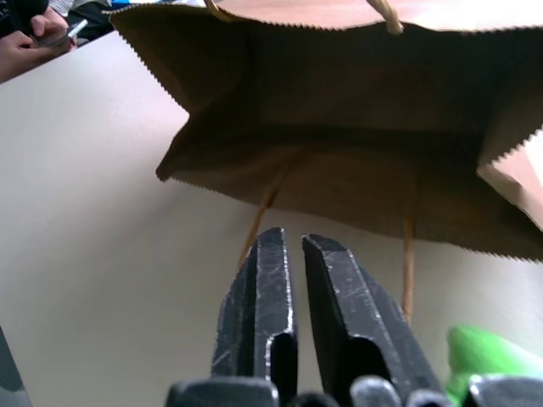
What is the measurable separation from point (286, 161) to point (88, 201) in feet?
0.57

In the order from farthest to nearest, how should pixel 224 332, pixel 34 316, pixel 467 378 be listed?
pixel 34 316
pixel 467 378
pixel 224 332

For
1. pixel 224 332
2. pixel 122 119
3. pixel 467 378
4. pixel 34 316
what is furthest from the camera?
pixel 122 119

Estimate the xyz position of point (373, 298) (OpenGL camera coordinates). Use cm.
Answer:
(2.1, -1.8, -6.5)

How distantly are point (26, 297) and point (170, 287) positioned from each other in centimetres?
10.5

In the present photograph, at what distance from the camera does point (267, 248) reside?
0.08 m

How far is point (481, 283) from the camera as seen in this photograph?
161 mm

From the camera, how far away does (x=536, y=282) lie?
160 millimetres

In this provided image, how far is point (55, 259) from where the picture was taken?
0.792 feet

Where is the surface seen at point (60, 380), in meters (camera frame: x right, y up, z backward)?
(-0.112, -0.096, -0.180)

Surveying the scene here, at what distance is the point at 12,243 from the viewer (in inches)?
10.28

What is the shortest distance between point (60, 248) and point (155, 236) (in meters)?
0.08

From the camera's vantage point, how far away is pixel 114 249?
0.23 meters

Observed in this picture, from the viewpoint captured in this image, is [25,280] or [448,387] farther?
[25,280]

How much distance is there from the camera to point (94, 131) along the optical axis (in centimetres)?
35.3

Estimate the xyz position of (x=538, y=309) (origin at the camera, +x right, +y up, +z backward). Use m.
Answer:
(0.127, -0.050, -0.155)

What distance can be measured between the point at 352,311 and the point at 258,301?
18mm

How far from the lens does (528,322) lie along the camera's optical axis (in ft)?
0.50

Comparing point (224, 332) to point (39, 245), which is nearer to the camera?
point (224, 332)

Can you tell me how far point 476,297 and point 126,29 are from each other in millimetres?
205

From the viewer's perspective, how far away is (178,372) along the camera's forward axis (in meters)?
0.17

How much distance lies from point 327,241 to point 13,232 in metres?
0.29

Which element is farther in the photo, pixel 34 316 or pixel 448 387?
pixel 34 316
